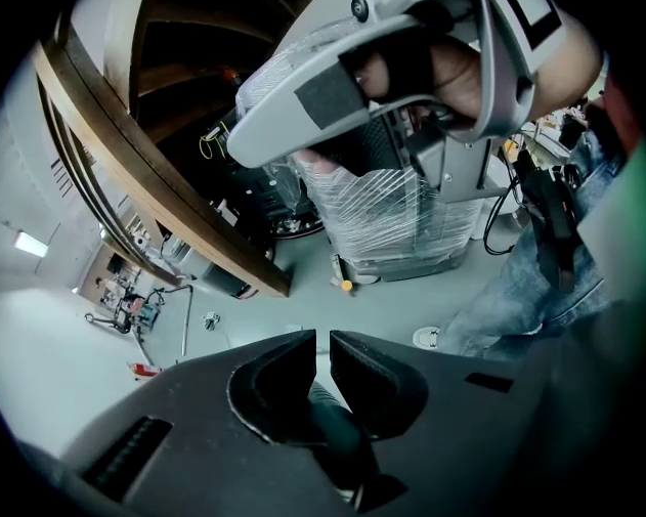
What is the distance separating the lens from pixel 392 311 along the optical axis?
926mm

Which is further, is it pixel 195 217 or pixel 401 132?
pixel 195 217

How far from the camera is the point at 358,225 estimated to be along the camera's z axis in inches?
23.55

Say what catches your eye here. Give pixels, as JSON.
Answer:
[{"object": "dark handle", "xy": [331, 431]}]

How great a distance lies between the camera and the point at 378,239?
2.128 ft

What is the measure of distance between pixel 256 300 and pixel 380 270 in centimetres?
110.5

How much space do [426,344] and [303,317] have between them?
833mm

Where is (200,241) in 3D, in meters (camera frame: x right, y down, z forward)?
(-0.590, -0.083, 0.628)

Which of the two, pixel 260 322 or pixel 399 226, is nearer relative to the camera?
pixel 399 226

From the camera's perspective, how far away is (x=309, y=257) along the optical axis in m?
1.370

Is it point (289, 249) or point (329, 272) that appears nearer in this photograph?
point (329, 272)

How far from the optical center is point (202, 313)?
1531mm

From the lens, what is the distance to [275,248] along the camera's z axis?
1589mm

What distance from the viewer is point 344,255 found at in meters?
0.817

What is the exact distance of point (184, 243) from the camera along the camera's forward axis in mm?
807

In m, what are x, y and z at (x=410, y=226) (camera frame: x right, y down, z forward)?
(0.347, -0.127, 0.566)

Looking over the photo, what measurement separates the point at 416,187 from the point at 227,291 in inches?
58.21

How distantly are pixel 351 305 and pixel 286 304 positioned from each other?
53.3 centimetres
